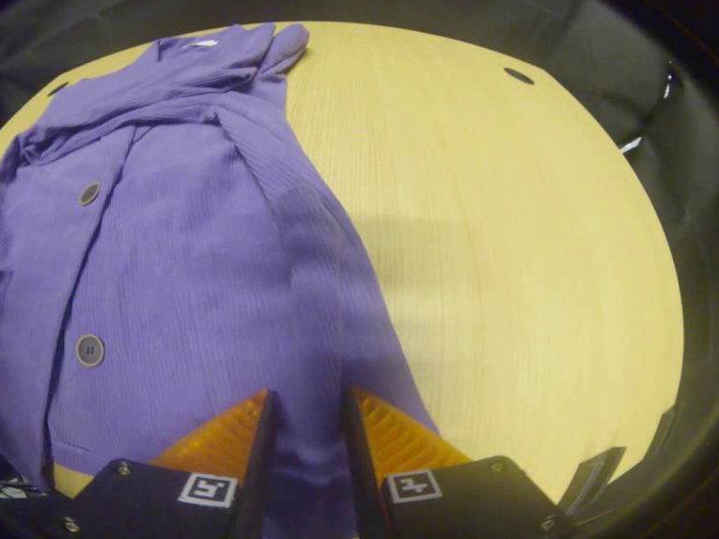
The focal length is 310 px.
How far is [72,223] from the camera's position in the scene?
144 millimetres

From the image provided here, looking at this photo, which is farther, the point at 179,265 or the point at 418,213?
the point at 418,213

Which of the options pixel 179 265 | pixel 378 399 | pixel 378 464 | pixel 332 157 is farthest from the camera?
pixel 332 157

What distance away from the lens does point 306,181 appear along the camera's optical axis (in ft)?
0.54

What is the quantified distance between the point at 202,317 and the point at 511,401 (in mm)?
187

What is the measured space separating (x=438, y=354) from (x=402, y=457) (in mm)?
79

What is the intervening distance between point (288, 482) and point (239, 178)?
201 mm

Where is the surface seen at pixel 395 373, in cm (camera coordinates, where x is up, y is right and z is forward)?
(-6.0, 2.0, 14.6)

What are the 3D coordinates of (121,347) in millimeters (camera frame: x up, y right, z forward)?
(-50, -131, 124)

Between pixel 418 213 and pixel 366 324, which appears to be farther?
pixel 418 213

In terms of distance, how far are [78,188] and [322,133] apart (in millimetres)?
211

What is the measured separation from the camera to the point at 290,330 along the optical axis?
14.4 cm

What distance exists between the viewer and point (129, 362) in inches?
4.81

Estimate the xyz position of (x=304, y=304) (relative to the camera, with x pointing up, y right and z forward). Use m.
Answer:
(-0.020, -0.027, 0.145)

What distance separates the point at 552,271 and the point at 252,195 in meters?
0.21

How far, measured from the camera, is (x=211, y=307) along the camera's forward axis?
0.14m

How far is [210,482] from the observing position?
5.8 centimetres

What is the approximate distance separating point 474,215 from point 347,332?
12.9 cm

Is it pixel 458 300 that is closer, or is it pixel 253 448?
pixel 253 448

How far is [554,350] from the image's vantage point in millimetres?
167

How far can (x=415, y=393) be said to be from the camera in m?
0.14

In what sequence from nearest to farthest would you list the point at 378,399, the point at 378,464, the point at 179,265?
the point at 378,464 → the point at 378,399 → the point at 179,265

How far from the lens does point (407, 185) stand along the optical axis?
203 mm
